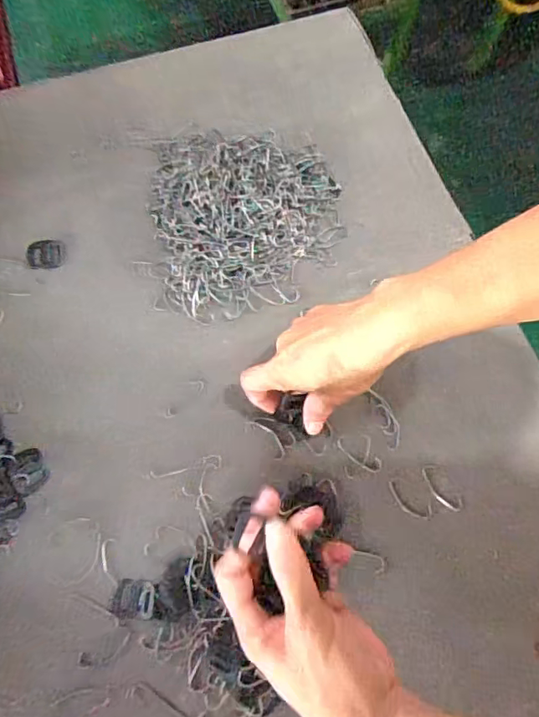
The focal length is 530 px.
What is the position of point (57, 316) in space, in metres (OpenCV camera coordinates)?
(-0.179, -0.036, 0.445)

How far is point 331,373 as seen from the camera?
343mm

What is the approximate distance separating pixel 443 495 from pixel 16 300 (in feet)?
1.25

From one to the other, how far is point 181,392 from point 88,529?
0.399ft

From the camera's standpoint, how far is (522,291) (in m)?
0.29

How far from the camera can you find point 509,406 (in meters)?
0.42

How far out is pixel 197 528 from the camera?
38.8 cm

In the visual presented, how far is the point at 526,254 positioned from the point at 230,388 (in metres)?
0.23

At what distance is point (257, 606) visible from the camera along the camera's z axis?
0.29 m

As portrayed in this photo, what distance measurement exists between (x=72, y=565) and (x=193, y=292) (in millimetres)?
231

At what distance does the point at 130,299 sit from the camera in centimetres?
45.2

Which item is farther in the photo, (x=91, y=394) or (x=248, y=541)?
(x=91, y=394)

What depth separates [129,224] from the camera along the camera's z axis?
0.48 m

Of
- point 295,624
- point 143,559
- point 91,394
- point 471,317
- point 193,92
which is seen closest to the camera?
point 295,624

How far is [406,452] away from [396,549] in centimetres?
7.2

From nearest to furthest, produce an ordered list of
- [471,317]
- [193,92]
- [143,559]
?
[471,317] < [143,559] < [193,92]

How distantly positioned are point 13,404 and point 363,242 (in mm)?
325

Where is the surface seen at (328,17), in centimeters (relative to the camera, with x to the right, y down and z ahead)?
(6.3, -36.3, 55.9)

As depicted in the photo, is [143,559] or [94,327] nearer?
[143,559]

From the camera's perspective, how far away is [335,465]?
0.41 meters

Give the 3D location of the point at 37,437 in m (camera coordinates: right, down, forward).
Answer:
(-0.180, 0.061, 0.409)

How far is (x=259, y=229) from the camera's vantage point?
18.14 inches

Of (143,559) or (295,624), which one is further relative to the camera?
(143,559)
